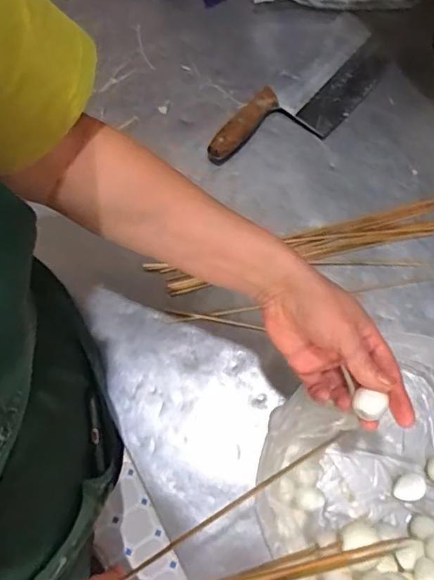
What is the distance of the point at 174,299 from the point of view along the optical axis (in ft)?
1.933

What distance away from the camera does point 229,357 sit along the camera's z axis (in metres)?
0.568

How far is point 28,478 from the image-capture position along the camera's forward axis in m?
0.407

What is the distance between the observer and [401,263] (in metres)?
0.595

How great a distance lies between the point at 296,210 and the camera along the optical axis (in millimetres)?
623

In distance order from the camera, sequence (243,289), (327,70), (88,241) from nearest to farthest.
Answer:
(243,289) < (88,241) < (327,70)

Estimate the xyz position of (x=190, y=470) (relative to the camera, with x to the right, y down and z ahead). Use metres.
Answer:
(-0.024, 0.175, 0.543)

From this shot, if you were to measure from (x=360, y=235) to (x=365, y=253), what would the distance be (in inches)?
0.91

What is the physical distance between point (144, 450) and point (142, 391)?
5.7 cm

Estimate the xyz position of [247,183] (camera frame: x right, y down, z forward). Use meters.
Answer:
(0.038, -0.130, 0.636)

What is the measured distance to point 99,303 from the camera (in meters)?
0.585

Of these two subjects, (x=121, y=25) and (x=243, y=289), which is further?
(x=121, y=25)

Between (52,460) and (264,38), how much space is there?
55.7cm

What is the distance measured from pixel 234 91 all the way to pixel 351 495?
48.1 cm

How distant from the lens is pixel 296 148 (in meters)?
0.640

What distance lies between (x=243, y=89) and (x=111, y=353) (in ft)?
1.180

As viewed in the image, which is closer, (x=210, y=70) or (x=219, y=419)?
(x=219, y=419)

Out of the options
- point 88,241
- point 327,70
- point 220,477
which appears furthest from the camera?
point 327,70

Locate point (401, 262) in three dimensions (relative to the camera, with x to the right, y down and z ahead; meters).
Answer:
(0.213, -0.033, 0.595)

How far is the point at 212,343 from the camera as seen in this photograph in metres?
0.574

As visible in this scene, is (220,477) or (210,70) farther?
(210,70)

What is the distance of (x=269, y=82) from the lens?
2.150ft

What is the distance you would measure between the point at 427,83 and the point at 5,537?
0.723 m
